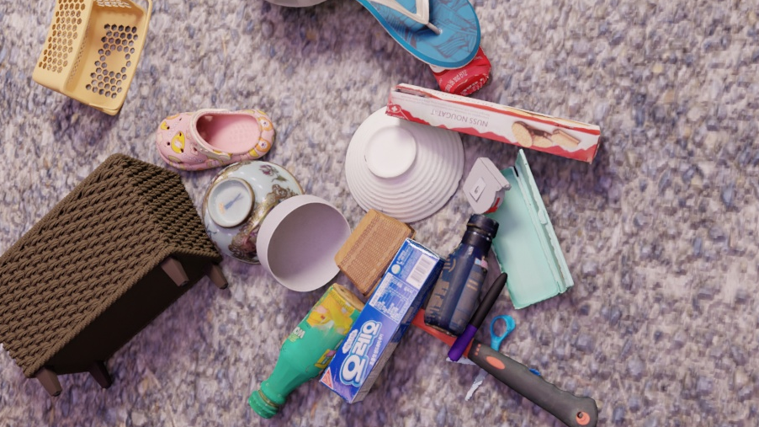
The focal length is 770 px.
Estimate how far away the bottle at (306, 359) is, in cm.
107.9
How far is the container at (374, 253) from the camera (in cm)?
105.8
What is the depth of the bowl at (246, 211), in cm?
112.4
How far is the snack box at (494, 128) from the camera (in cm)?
100.7
